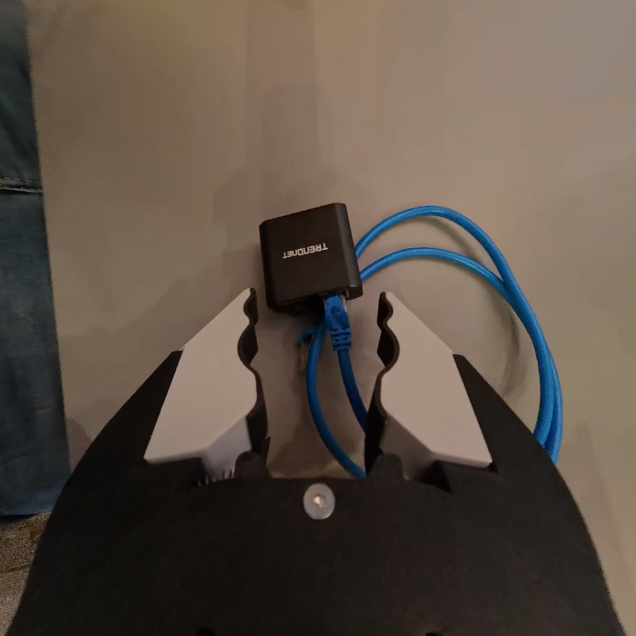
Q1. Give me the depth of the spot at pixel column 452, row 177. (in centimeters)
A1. about 18.1 cm

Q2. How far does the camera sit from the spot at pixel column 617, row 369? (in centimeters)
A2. about 17.1 cm

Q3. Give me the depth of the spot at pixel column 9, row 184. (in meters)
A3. about 0.191 m

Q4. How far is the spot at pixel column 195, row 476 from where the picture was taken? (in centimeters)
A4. about 5.8 cm

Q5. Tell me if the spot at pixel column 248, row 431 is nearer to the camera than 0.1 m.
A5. yes

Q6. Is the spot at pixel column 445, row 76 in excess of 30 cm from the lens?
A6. no

